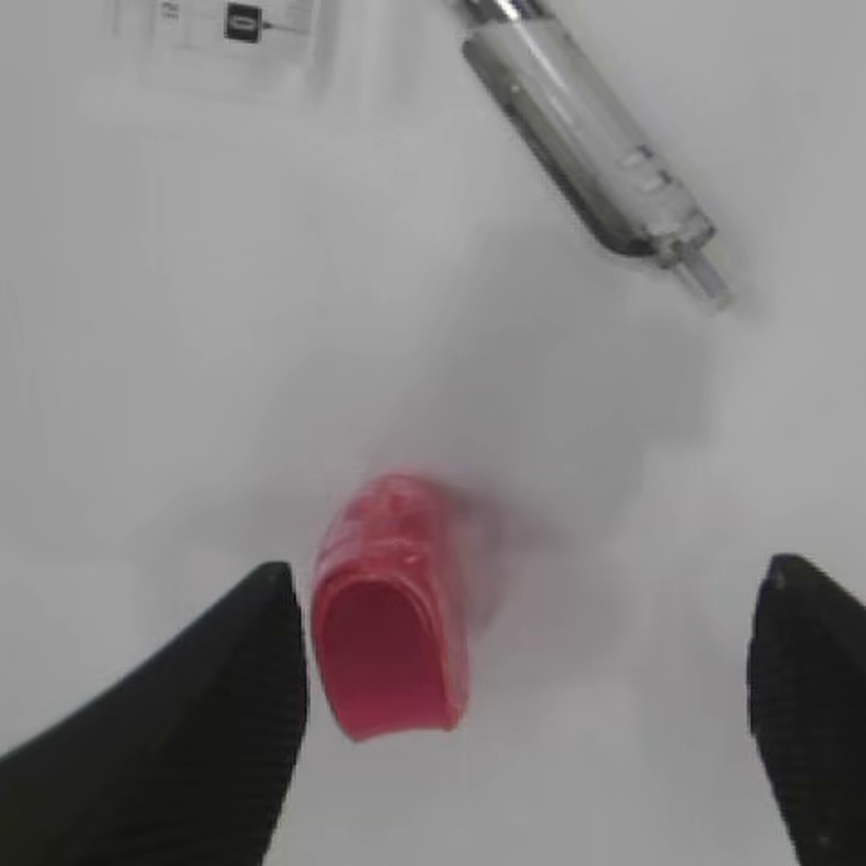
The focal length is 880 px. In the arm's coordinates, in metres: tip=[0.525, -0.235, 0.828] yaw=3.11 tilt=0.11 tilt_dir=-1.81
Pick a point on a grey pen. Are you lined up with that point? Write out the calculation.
Grey pen: at (585, 136)
Where the gripper would land: (512, 472)
Error right in the picture ≈ 0.011 m
Error up in the picture ≈ 0.057 m
Picture right, in the arm's axes = (cos(yaw), sin(yaw)) = (cos(3.11), sin(3.11)) = (-1.000, 0.032)
Picture up, in the arm's axes = (-sin(yaw), cos(yaw)) = (-0.032, -1.000)
Move = error right × picture right + error up × picture up = 0.011 × (-1.000, 0.032) + 0.057 × (-0.032, -1.000) = (-0.013, -0.057) m
Goal = tip + move = (0.525, -0.235) + (-0.013, -0.057) = (0.512, -0.292) m
Distance to move = √((-0.013)² + (-0.057)²) = 0.058 m
Lined up (within 0.02 m)? 0.058 ≥ 0.02, so no
